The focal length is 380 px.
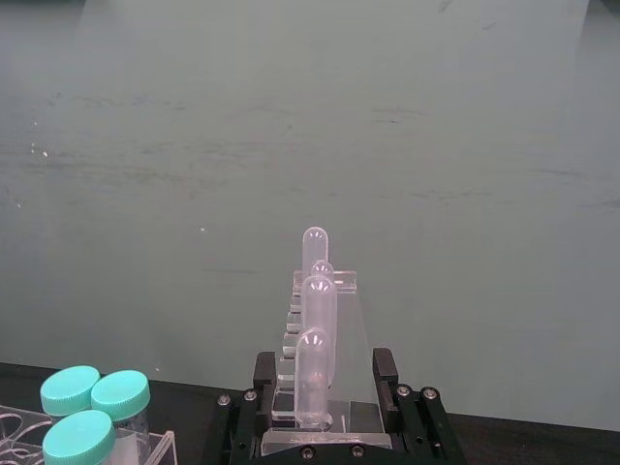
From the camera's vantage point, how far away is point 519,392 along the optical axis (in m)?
0.796

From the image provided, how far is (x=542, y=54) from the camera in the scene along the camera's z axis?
1.923ft

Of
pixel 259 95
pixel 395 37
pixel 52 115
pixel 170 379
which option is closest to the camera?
pixel 395 37

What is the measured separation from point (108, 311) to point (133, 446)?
68.7cm

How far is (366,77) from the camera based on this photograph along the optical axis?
24.56 inches

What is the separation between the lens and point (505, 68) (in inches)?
23.50

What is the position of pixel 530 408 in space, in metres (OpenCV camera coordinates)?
(0.474, 0.373, 0.806)

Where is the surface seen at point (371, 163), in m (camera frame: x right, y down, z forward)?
(0.110, -0.123, 0.668)

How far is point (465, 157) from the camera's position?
642 millimetres

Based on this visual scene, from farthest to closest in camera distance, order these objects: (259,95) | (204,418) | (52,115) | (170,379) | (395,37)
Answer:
1. (170,379)
2. (52,115)
3. (259,95)
4. (395,37)
5. (204,418)

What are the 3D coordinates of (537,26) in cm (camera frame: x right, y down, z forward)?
(34.8, -31.5, 57.5)

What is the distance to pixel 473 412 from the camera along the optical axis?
2.740 ft

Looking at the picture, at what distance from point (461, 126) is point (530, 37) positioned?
0.524 ft

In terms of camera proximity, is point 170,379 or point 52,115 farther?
point 170,379

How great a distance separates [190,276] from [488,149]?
2.014ft

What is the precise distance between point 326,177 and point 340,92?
14.6 cm

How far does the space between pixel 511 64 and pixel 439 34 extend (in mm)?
122

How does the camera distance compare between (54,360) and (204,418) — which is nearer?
(204,418)

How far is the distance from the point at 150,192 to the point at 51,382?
21.48 inches

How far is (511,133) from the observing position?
622 millimetres

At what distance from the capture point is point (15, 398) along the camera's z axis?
46.6 cm

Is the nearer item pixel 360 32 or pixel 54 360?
pixel 360 32

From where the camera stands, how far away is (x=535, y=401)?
0.798 m
